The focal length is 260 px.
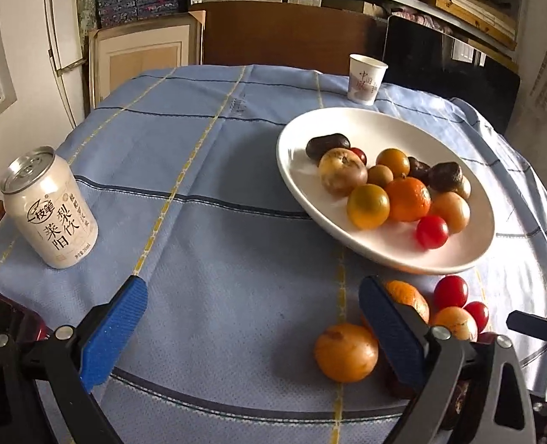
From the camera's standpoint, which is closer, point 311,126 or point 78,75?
point 311,126

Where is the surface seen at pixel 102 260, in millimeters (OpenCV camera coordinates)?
(-140, 35, 181)

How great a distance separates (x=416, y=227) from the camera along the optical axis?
0.731ft

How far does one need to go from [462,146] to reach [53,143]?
1576 mm

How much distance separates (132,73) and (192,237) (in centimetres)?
125.5

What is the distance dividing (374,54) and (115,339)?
4.534 ft

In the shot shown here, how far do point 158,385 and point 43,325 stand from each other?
0.105 m

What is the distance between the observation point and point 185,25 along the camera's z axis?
898mm

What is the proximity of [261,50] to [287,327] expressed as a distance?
1239 mm

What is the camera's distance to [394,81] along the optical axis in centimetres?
102.9

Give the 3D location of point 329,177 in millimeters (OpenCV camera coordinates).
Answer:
(49, -39, 222)

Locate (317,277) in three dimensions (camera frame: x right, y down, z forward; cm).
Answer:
(3.4, 4.2, 19.4)

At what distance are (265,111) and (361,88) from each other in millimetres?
192

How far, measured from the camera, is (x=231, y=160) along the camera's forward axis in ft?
0.909

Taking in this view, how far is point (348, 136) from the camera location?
0.317 m

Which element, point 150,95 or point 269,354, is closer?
point 269,354

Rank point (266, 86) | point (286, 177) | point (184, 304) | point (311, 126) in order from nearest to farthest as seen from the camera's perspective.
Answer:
point (184, 304) → point (286, 177) → point (311, 126) → point (266, 86)

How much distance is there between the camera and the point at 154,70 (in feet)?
1.561

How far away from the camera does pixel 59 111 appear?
898mm

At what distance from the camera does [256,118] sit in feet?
1.139

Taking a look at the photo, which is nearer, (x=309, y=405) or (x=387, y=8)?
(x=309, y=405)

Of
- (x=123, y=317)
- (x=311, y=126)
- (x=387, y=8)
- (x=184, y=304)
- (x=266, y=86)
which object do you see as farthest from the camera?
(x=387, y=8)

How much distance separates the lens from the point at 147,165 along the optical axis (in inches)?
10.28
